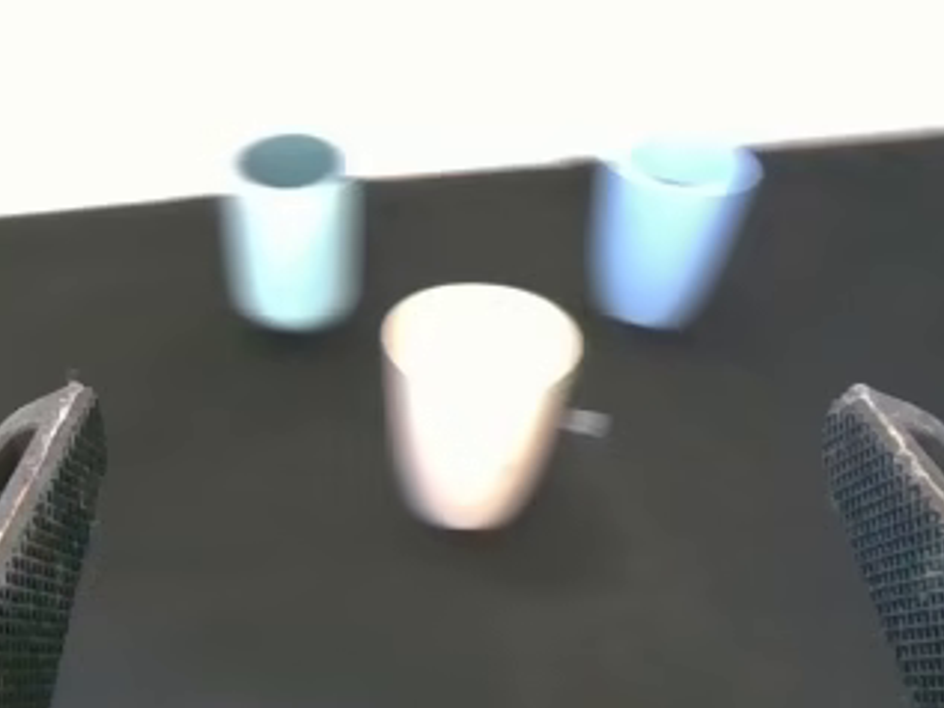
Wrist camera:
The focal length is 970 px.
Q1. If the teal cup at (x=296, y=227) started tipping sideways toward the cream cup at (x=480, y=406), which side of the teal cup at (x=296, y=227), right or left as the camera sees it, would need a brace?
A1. right

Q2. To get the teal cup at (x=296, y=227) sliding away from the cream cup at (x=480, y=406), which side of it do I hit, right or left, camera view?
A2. right

